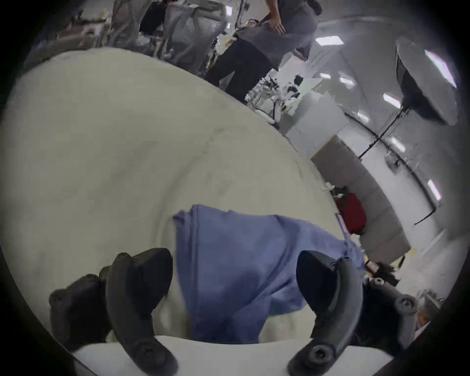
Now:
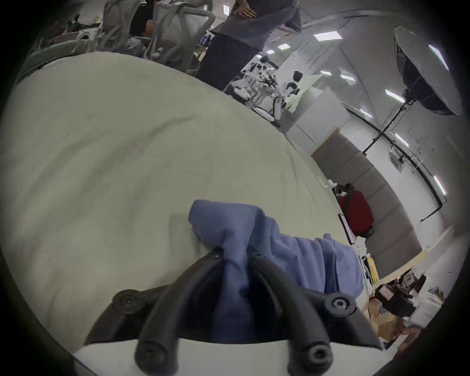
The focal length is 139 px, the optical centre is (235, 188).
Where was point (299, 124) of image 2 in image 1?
[298, 128]
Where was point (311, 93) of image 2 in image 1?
[310, 97]
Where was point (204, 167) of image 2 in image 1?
[244, 168]
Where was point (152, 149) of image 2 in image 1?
[206, 151]
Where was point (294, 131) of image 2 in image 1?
[293, 134]
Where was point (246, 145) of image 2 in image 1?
[264, 150]
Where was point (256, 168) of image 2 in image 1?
[275, 170]
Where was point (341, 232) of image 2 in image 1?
[339, 231]
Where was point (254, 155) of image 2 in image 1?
[271, 159]
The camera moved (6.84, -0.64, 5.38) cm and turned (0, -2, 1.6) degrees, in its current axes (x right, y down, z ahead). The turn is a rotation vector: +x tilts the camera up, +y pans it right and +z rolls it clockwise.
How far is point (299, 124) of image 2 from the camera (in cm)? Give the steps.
Same point in image 1: (298, 128)
Lens distortion: too large to triangulate
Depth by eye ≈ 273.1 cm
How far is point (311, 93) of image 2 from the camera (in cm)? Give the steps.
Same point in image 1: (310, 97)
Lens distortion: too large to triangulate
Depth by eye ≈ 257.2 cm
